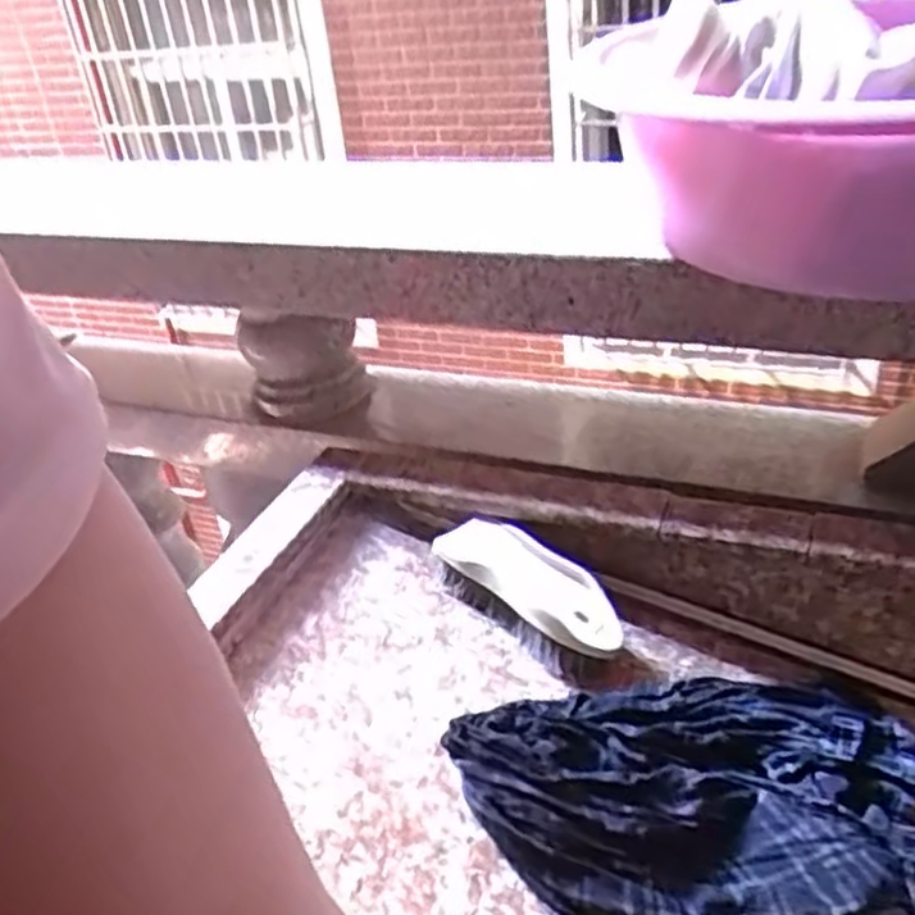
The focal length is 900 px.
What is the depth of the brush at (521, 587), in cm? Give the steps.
Edges: (457, 526), (623, 647)
True size parallel to the image plane ≈ 13.6 cm
Size in the image = √((623 − 457)² + (647 − 526)²) = 205 px
Depth = focal length × true size ÷ size in the image = 900 × 13.6 ÷ 205 = 59.7 cm
